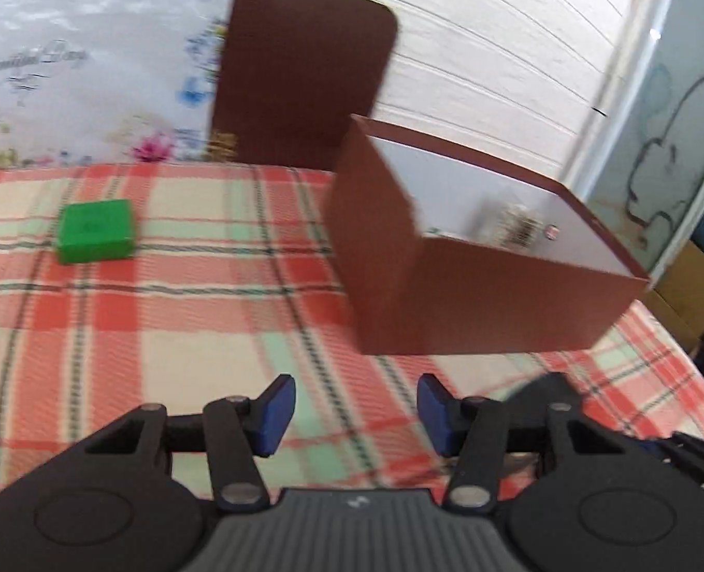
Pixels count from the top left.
Tell me which of the surface at (370, 286) and the surface at (570, 196) is more distant from the lens.
(1) the surface at (370, 286)
(2) the surface at (570, 196)
Answer: (2)
Of the surface at (186, 520) and the surface at (230, 8), which one is farther from the camera?
(1) the surface at (186, 520)
(2) the surface at (230, 8)
Answer: (2)
From where this photo was taken, how far away is the surface at (330, 459)?
(1) 19 centimetres
(2) 30 centimetres
Answer: (1)
i need the depth for the surface at (175, 305)
(1) 24 centimetres
(2) 47 centimetres
Answer: (1)
i need the depth for the surface at (411, 412)
(1) 23 centimetres
(2) 43 centimetres
Answer: (1)
Using depth, how far is the surface at (175, 305) from the surface at (230, 8)?
(1) 18 centimetres
(2) 32 centimetres
Answer: (2)
How far apart, point to point, are the surface at (370, 286) and the surface at (186, 520)?
(1) 11 centimetres
(2) 21 centimetres
Answer: (2)
